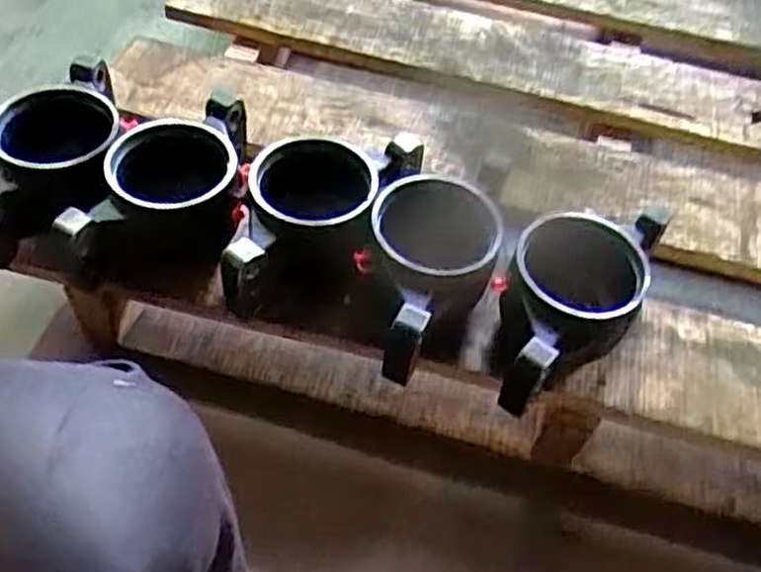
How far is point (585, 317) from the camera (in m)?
0.645
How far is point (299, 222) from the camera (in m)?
0.670
